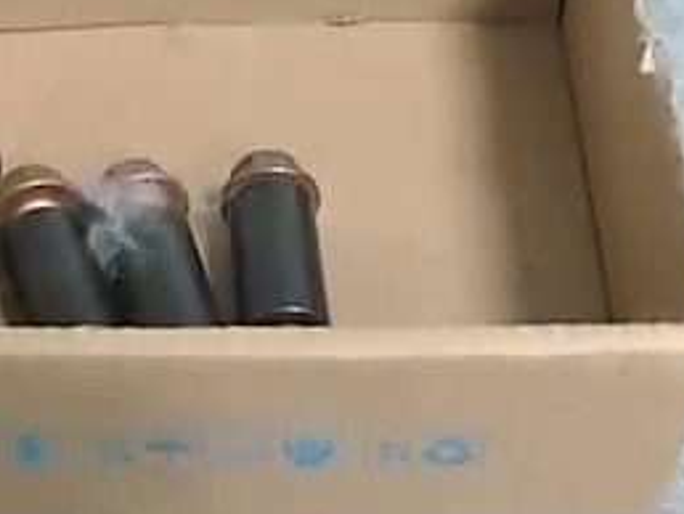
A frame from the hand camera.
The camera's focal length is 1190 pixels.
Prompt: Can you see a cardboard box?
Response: yes

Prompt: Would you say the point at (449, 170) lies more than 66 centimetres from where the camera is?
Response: no

